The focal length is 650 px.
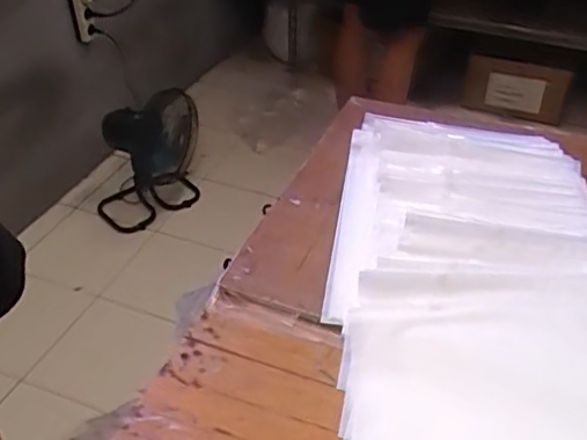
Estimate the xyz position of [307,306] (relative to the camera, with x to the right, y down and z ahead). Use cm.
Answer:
(1.5, 9.2, 69.2)

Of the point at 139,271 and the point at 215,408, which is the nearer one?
the point at 215,408

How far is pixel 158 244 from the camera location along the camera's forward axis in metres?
1.83

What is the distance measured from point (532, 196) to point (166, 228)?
4.087 feet

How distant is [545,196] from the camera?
0.79 metres

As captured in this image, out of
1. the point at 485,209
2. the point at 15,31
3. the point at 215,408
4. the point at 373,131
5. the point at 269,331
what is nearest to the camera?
the point at 215,408

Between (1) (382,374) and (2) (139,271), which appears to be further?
(2) (139,271)

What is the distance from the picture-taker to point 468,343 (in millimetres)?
646

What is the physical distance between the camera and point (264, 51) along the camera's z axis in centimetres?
238.1

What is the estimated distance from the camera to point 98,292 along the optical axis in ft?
5.73

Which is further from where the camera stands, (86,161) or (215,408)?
(86,161)

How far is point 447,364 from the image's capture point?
630 millimetres

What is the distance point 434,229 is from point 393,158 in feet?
0.51

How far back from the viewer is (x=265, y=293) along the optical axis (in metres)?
0.71

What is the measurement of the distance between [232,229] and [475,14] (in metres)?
0.91

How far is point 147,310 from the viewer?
169.4cm

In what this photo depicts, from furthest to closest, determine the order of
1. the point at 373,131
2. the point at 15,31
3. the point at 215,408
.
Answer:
1. the point at 15,31
2. the point at 373,131
3. the point at 215,408

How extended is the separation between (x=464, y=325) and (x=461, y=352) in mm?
36

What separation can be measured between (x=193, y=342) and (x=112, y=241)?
49.24 inches

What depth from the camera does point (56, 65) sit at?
1.79 metres

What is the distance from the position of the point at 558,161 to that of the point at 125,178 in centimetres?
131.5

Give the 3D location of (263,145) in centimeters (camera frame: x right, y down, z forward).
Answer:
(-9.5, -23.7, 206.1)

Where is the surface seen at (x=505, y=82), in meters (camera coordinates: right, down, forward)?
(0.733, -0.475, 2.202)
